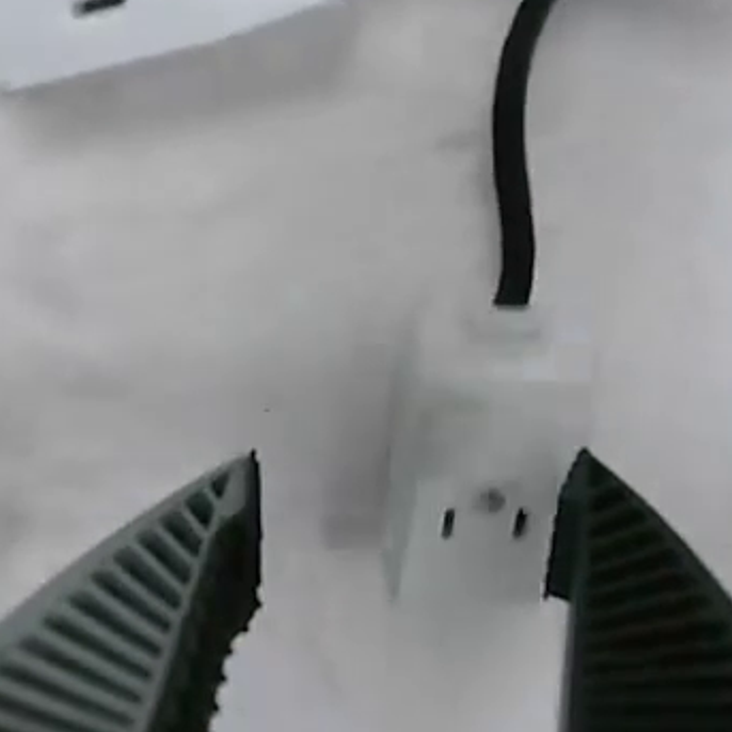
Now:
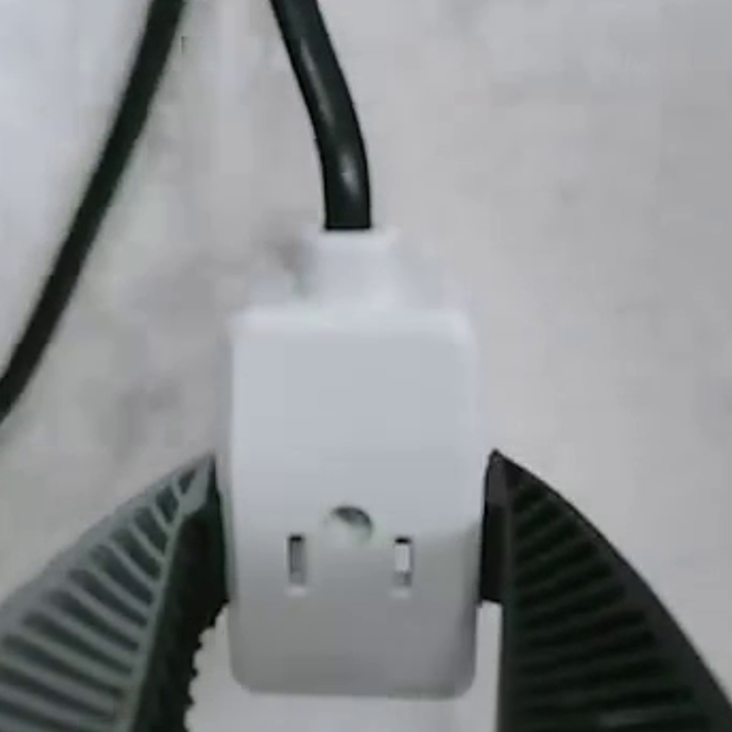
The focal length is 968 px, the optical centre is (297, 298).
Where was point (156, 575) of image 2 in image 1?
on the gripper
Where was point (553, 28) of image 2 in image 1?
[224, 180]
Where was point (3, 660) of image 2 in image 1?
on the gripper
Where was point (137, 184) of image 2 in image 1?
out of view
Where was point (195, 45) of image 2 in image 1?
out of view
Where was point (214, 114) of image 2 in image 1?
out of view
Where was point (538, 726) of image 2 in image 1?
on the gripper
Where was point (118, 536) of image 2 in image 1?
on the gripper
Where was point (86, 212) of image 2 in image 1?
out of view
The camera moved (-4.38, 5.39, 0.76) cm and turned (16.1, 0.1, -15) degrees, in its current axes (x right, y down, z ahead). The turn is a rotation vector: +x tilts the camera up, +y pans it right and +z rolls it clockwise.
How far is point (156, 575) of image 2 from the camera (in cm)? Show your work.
In image 1: it moves with the camera, so can't triangulate
Depth ~ 10.4 cm
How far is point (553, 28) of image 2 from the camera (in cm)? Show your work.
In image 1: (224, 180)
Lens distortion: small
Without the rotation = (224, 180) rotated by (-16.1, -0.1, 15) degrees = (220, 435)
Parallax in y = 435 - 28 = 407 px
Pixels from centre = 435 - 298 = 137 px
Depth = (focal length * move down - pixels from centre * move ahead) / parallax = (968 * 5.39 - 137 * 0.76) / 407 = (5217.52 - 104.12) / 407 = 5113.4 / 407 = 12.6 cm
